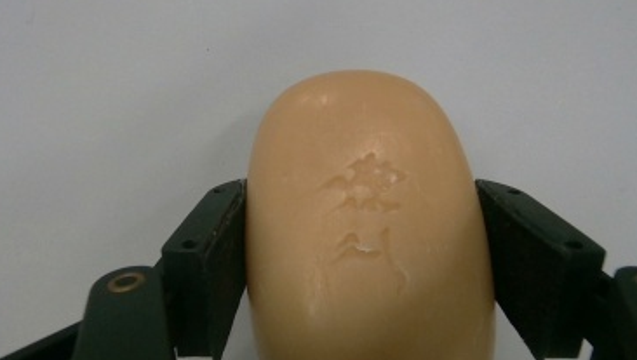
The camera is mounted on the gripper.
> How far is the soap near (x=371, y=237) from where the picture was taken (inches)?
I'd say 3.0 inches.
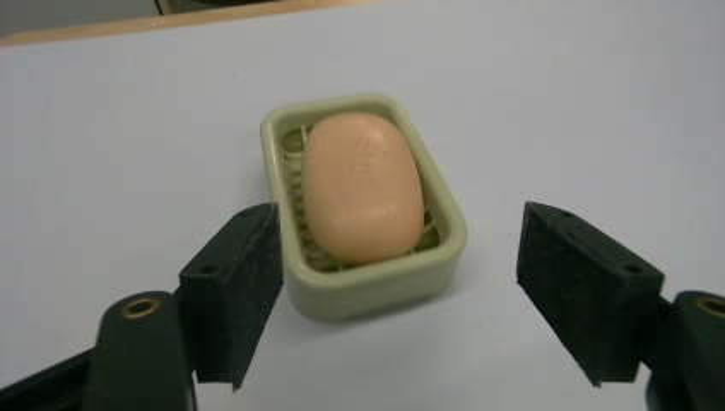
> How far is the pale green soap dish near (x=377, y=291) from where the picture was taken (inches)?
I'd say 6.4 inches.
